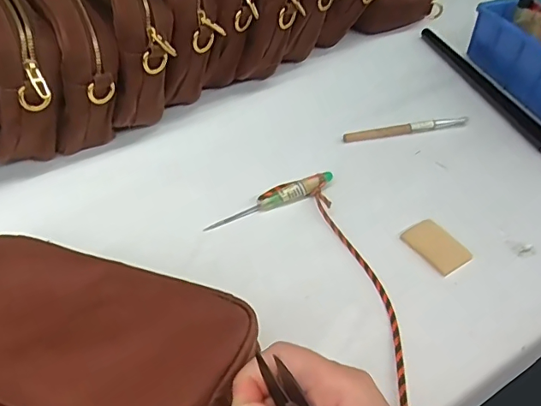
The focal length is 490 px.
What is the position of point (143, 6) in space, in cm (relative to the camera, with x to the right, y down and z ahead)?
(-10.4, -16.1, 39.8)

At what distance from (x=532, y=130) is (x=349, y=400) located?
1.228 feet

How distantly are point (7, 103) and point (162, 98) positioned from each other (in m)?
0.131

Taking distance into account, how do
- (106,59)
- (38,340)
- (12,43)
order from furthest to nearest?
(106,59)
(12,43)
(38,340)

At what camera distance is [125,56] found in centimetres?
40.9

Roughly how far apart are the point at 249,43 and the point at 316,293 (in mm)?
268

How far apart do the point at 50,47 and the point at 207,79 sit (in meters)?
0.150

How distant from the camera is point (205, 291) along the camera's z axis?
0.279 metres

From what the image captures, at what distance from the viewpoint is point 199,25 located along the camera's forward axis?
17.07 inches

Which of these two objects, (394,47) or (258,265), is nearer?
(258,265)

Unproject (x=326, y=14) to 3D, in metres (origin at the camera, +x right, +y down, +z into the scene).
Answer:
(0.062, -0.209, 0.541)

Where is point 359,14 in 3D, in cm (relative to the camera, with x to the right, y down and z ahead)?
(10.5, -22.3, 57.6)

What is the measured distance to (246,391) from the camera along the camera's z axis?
229mm

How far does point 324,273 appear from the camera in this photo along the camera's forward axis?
362 millimetres

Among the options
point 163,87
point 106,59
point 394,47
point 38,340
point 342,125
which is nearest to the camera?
point 38,340

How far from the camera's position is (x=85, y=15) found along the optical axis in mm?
402

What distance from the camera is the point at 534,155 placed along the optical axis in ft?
1.511

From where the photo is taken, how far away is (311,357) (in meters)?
0.233

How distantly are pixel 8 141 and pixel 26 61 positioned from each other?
6.9cm

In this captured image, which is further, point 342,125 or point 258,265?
point 342,125

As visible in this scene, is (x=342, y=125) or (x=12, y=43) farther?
(x=342, y=125)

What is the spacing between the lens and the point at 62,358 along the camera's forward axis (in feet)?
0.775

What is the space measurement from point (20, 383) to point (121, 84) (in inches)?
10.61
